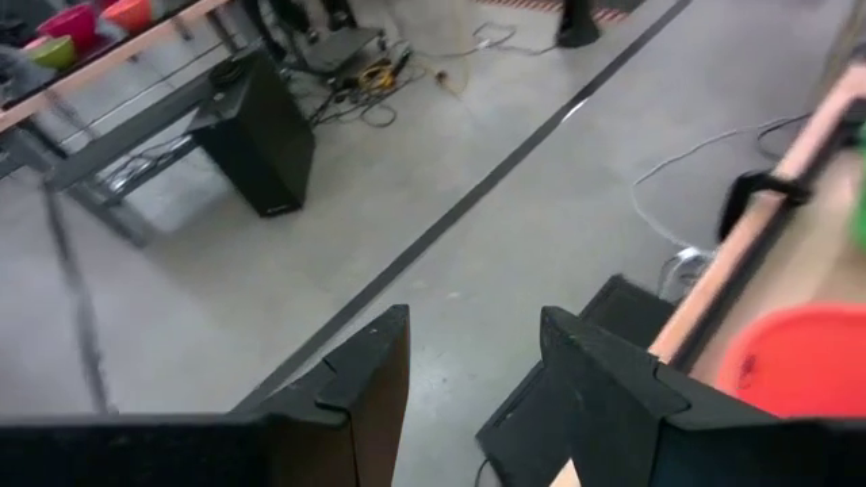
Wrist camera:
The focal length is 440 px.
tool tip to the smooth orange pail at <792, 371>, in tool frame
In cm, please. right: 29.2 cm, down: 17.0 cm, forward: 21.6 cm
